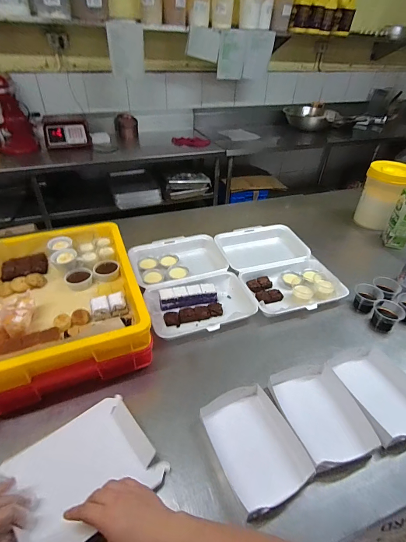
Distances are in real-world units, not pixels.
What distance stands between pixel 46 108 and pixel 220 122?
1.397 m

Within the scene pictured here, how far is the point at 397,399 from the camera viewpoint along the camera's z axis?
60.1 cm

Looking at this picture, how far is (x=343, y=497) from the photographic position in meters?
0.480

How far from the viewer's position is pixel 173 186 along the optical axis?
2.129m

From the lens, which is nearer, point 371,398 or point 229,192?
point 371,398

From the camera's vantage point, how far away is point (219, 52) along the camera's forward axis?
6.843 ft

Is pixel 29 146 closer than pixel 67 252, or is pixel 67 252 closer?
pixel 67 252

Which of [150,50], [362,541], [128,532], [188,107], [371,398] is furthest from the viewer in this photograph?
[188,107]

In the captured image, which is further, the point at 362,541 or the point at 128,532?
the point at 362,541

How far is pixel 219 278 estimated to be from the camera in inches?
35.12

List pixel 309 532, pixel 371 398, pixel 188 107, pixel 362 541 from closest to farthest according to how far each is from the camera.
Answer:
pixel 309 532, pixel 371 398, pixel 362 541, pixel 188 107

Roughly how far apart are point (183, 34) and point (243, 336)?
2128mm

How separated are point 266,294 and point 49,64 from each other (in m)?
2.318

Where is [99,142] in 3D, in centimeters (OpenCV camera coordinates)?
(-75.3, -93.1, 214.1)

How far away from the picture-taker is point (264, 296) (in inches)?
33.34

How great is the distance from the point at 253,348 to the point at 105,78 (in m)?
2.279

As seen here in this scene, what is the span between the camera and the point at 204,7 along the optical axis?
2.068 metres

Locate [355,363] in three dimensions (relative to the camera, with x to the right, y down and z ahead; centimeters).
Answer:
(34.9, 21.1, 67.5)

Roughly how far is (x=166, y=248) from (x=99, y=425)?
0.569 m

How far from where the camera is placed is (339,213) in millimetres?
1343

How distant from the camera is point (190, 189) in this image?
7.232ft

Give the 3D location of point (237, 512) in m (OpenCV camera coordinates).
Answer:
(0.055, 0.385, 0.471)

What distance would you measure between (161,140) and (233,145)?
67.9 cm
